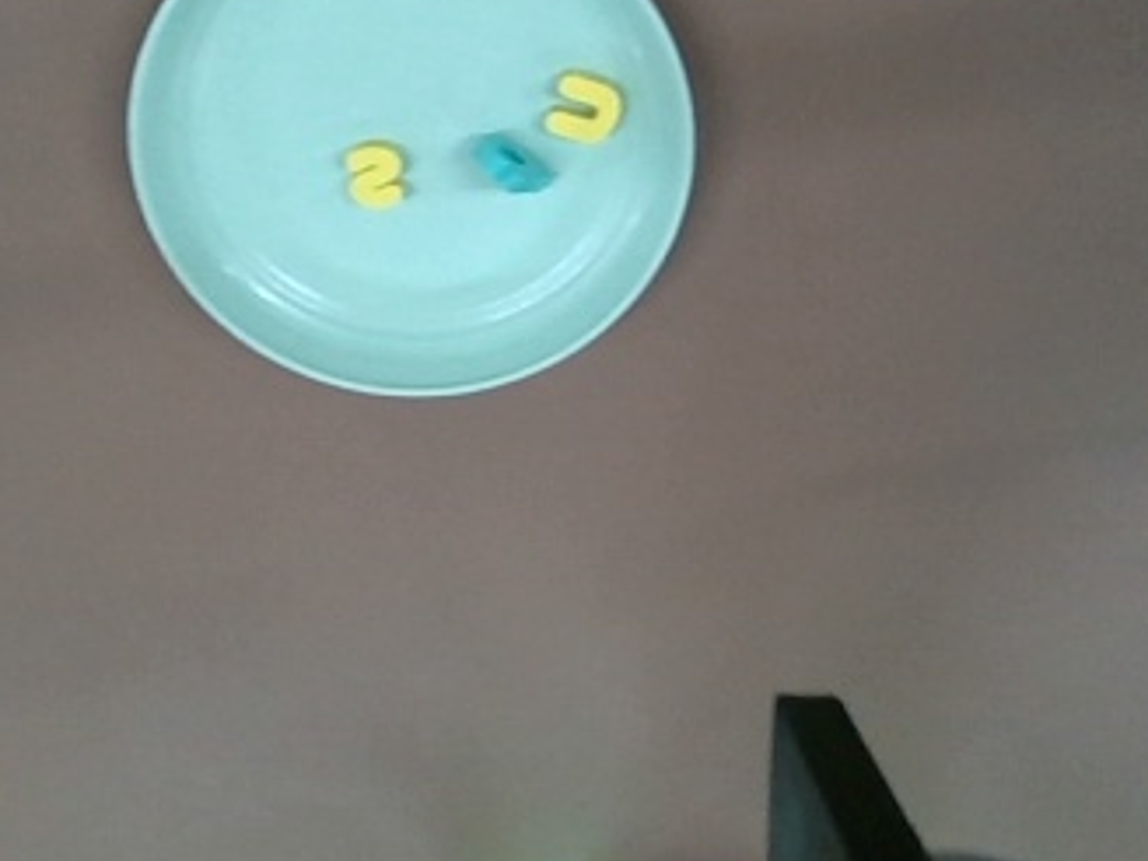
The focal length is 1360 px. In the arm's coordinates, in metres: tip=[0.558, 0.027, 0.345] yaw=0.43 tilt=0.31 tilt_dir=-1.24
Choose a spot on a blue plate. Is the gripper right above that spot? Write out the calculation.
Blue plate: pixel (404, 8)
Spot straight below the gripper: (465, 5)
Error right in the picture ~ -0.021 m
Error up in the picture ~ -0.001 m
Picture right, in the arm's axes = (cos(yaw), sin(yaw)) = (cos(0.43), sin(0.43)) = (0.909, 0.417)
Picture up, in the arm's axes = (-sin(yaw), cos(yaw)) = (-0.417, 0.909)
Move = error right * picture right + error up * picture up = -0.021 * (0.909, 0.417) + (-0.001) * (-0.417, 0.909) = (-0.019, -0.010) m
Target = tip + move = (0.558, 0.027) + (-0.019, -0.010) = (0.539, 0.017) m
Distance to move = sqrt((-0.019)**2 + (-0.010)**2) = 0.021 m
Lined up (within 0.02 m)? 0.021 >= 0.02, so no
